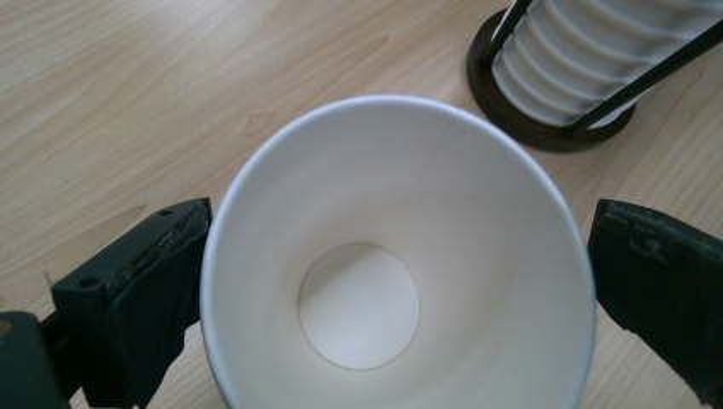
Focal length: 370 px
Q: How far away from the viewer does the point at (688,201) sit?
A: approx. 220 mm
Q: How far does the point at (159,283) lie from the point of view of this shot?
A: approx. 67 mm
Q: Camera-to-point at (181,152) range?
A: approx. 200 mm
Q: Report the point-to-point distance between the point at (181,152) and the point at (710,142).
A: approx. 326 mm
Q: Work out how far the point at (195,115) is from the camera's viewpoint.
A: approx. 208 mm
